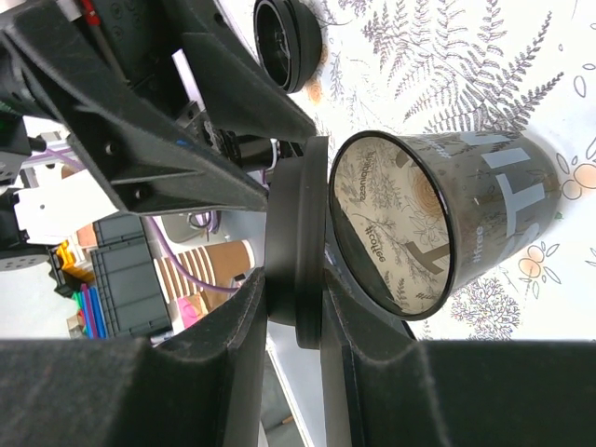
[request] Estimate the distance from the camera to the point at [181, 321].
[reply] approximately 85.8 inches
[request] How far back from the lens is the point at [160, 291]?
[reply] approximately 89.0 inches
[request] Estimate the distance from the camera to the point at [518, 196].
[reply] approximately 6.4 inches
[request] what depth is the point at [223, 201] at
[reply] approximately 7.3 inches
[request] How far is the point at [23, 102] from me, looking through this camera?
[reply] approximately 8.1 inches
